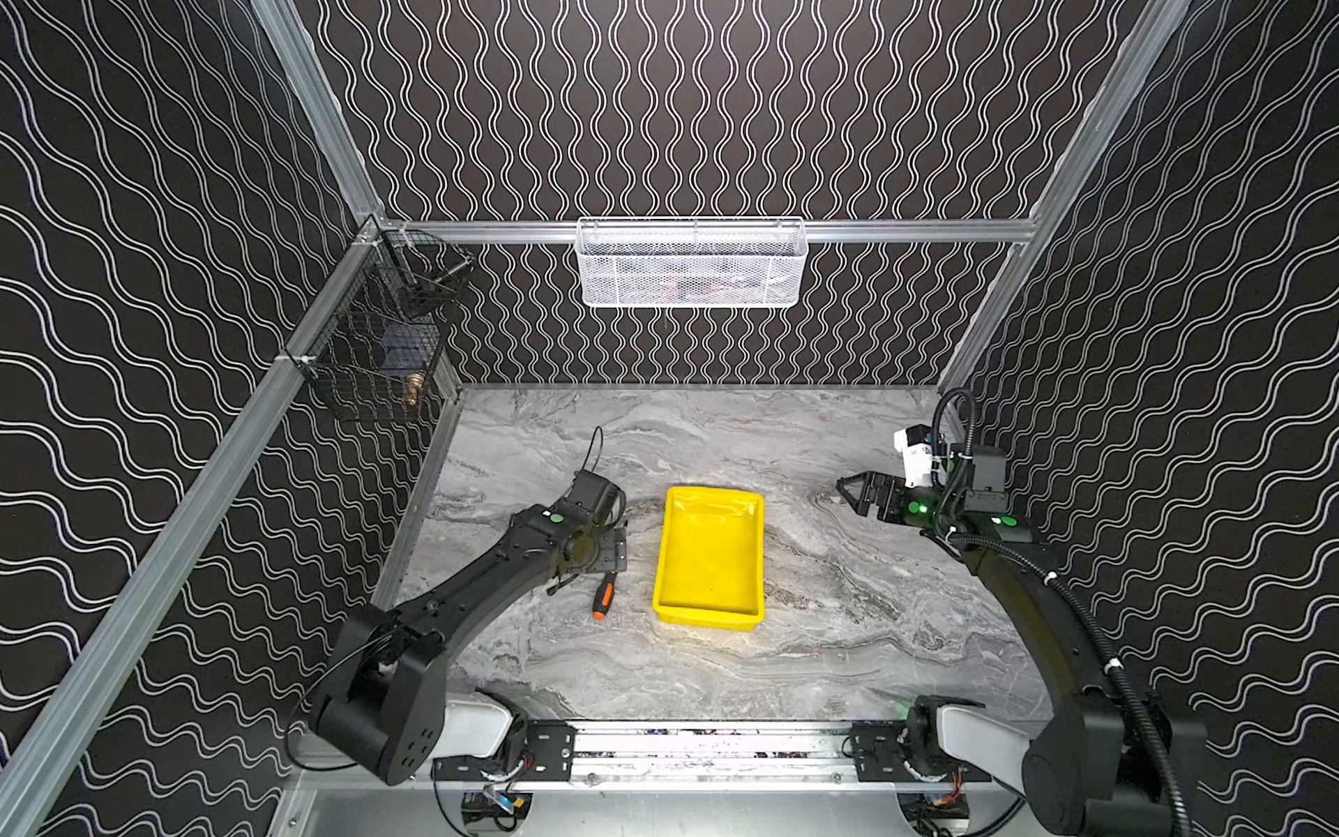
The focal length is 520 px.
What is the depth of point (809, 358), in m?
1.202
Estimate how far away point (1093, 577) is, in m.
0.821
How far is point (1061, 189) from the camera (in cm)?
87.6
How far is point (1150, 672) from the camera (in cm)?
71.8
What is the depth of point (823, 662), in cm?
84.4
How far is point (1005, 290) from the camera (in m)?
1.028
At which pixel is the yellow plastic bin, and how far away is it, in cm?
(709, 570), 93.2 cm
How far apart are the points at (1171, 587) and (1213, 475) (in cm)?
16.1
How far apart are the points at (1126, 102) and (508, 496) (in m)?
1.213
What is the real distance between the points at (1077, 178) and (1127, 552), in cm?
60.4
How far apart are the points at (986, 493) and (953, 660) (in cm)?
36.9
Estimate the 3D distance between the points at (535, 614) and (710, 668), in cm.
30.9
